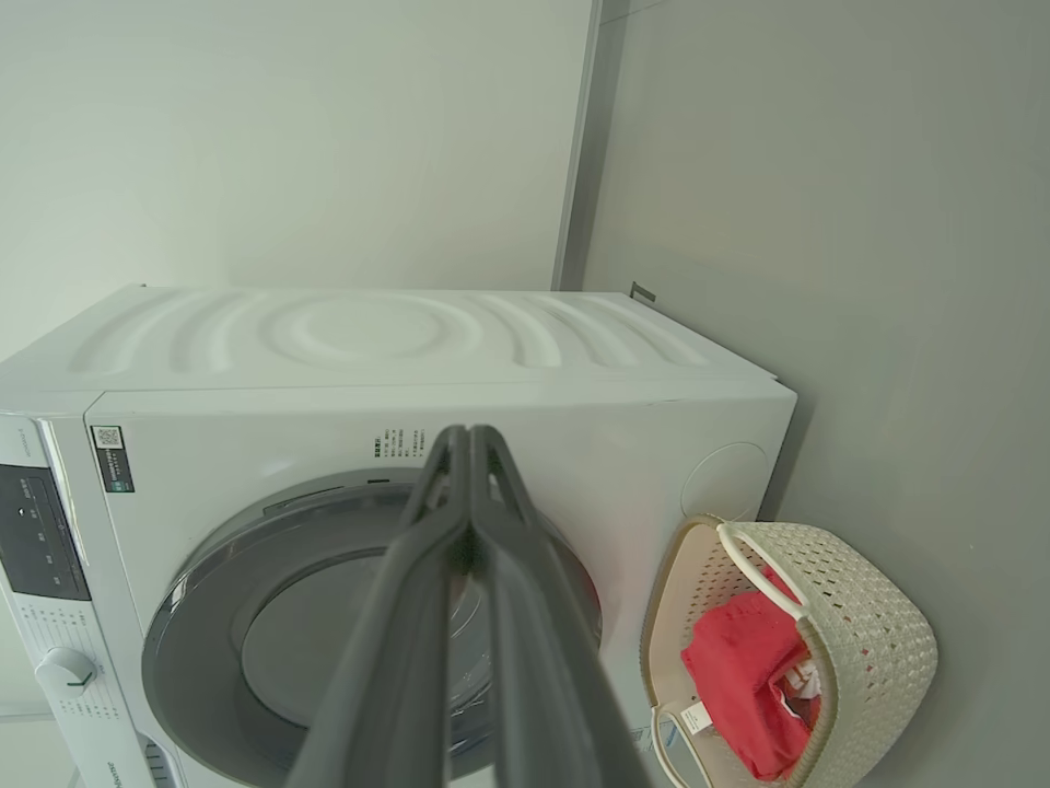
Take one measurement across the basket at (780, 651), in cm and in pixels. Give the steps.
Physical span ≈ 23.2 cm
Edge pixels: (642, 651), (936, 651)
Span in the image = 936 - 642 = 294 px
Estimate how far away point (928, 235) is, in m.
0.345
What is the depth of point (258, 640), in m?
0.467
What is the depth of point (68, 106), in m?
0.753
